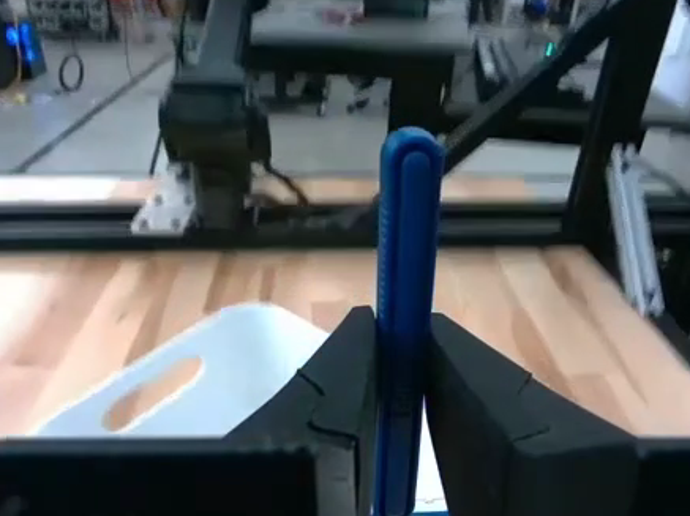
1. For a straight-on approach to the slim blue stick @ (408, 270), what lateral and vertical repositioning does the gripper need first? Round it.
0 centimetres to the right, 2 centimetres up
